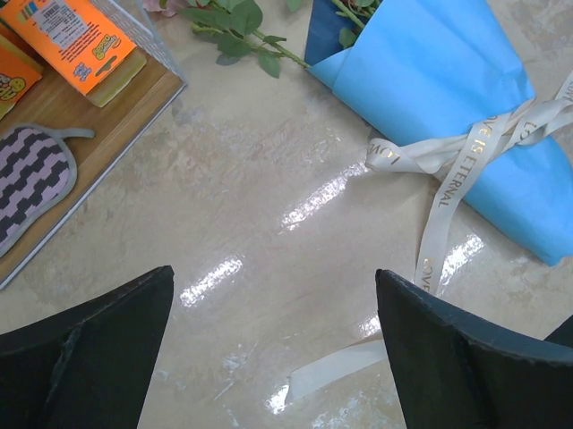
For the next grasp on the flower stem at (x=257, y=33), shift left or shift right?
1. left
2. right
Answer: 1. left
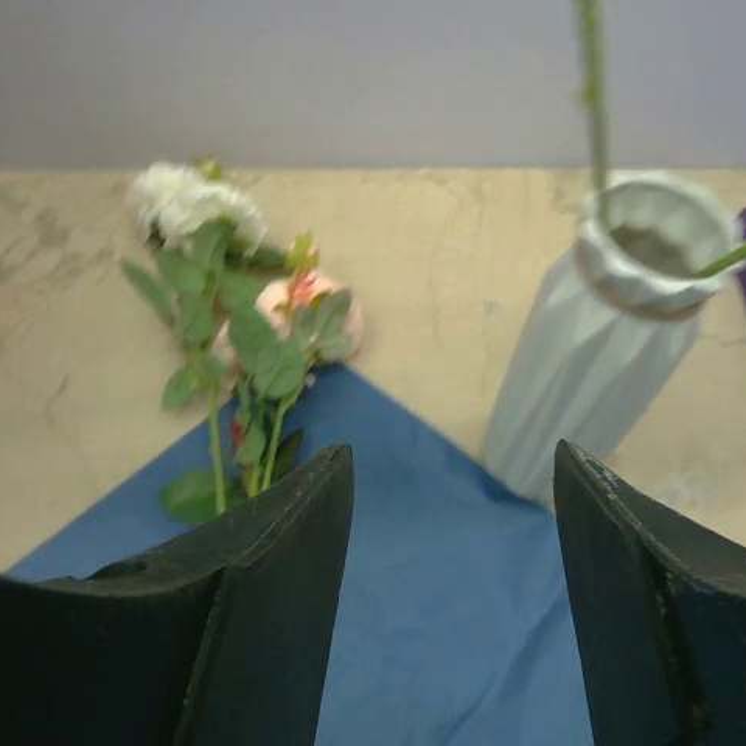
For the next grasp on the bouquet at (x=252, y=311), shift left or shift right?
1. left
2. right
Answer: 1. left
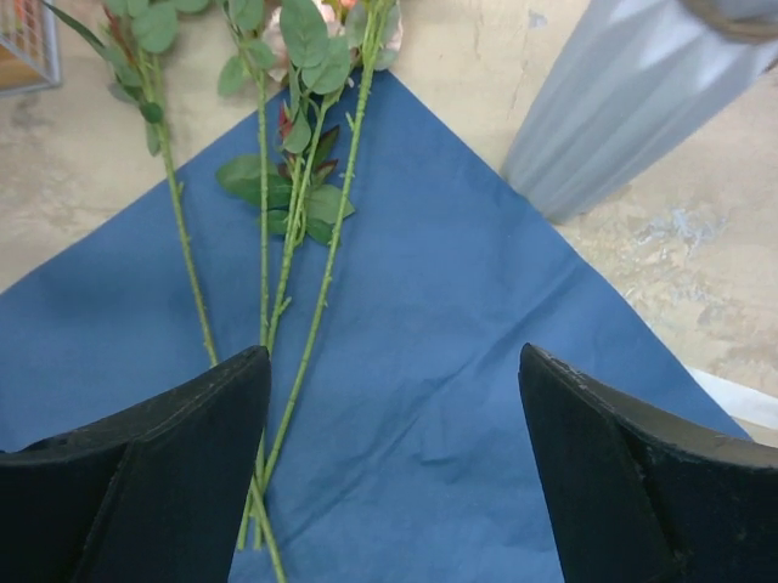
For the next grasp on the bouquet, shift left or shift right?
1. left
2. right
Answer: 1. left
